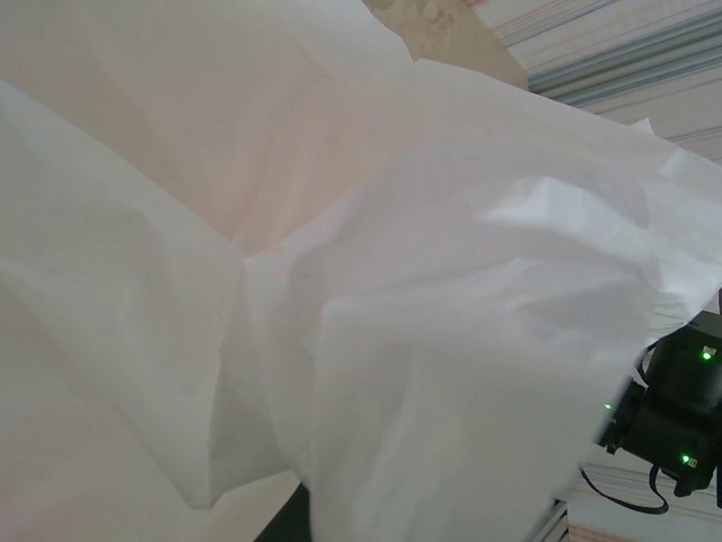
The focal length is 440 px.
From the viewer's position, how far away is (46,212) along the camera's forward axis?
20.1 centimetres

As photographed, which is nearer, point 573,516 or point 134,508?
point 134,508

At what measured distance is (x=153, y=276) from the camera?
228mm

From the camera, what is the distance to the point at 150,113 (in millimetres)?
246

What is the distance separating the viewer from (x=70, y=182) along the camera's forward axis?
0.208 metres

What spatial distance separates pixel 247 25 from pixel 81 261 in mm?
199

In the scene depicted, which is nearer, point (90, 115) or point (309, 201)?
point (90, 115)

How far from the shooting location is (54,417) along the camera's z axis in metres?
0.198

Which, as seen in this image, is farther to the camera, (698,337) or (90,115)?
(698,337)

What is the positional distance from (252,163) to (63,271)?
0.447 ft

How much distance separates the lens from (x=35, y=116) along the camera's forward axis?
0.203 m

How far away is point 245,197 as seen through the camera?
11.43 inches

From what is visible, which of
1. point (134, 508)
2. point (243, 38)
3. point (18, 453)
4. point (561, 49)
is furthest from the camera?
point (561, 49)

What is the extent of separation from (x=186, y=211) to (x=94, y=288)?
0.227 feet

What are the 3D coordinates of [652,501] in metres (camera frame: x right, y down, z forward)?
(0.456, 0.359, 0.669)

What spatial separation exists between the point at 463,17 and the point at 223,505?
0.618 meters

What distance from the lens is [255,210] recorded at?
0.968 feet

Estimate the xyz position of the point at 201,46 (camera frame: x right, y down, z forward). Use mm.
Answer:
(-98, -139, 275)

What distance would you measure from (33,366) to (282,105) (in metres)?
0.224

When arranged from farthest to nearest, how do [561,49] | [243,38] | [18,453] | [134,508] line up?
1. [561,49]
2. [243,38]
3. [134,508]
4. [18,453]

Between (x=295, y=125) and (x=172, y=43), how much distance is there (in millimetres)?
97

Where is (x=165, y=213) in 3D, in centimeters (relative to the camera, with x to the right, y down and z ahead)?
(-10.5, -3.0, 24.1)

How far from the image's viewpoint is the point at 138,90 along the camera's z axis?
24.1cm
